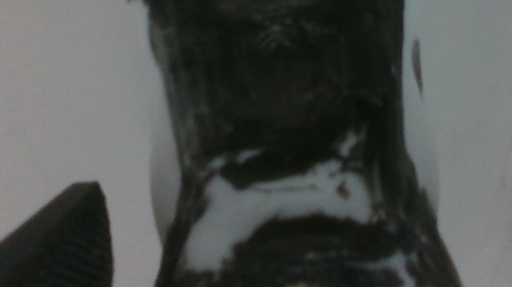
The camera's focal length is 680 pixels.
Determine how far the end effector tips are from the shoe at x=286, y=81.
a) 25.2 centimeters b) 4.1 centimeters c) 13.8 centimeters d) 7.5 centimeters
b

